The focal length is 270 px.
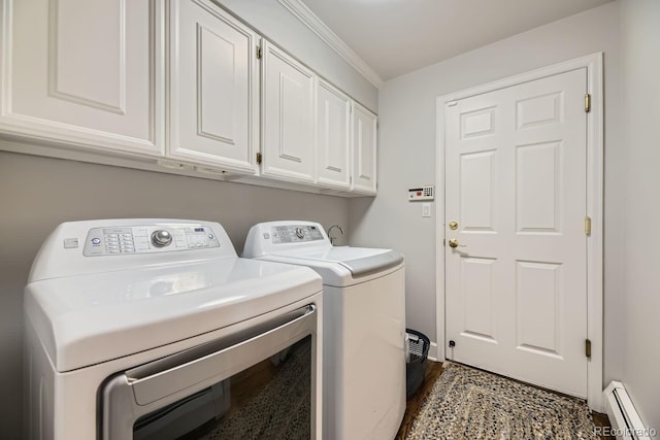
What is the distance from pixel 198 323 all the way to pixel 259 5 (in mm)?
1586

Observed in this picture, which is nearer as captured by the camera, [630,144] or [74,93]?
[74,93]

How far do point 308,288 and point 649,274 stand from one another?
159 cm

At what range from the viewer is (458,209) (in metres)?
2.18

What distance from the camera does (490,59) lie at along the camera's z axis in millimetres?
2080

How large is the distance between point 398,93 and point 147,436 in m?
2.70

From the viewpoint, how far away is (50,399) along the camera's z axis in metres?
0.48

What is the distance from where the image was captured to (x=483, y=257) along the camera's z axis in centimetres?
208

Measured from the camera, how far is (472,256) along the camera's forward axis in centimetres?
212

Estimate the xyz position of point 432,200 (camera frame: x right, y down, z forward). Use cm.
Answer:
(86, -16, 229)

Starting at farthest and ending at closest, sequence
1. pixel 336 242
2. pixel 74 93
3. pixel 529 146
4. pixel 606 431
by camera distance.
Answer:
pixel 336 242, pixel 529 146, pixel 606 431, pixel 74 93

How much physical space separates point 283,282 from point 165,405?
1.23 feet

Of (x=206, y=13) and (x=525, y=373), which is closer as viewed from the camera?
(x=206, y=13)

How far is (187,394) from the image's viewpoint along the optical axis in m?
0.56

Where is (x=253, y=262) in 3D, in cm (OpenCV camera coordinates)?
(-32, 18, 114)

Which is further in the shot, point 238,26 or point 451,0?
point 451,0

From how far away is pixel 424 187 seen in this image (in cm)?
233

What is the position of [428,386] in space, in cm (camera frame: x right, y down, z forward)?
(68, 116, 190)

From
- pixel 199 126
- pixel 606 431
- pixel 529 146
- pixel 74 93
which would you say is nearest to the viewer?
pixel 74 93

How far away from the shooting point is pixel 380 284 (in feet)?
4.15

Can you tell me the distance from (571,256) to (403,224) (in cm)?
114

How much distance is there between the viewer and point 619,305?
1.64 meters

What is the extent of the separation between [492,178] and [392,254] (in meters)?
1.15
